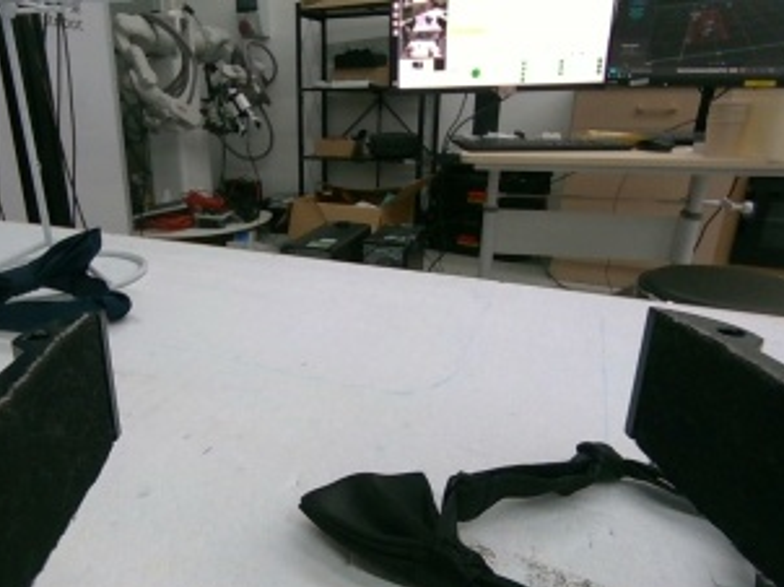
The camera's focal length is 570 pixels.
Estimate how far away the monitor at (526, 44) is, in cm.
155.3
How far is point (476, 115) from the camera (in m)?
1.762
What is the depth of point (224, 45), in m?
3.050
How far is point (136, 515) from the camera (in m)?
0.195
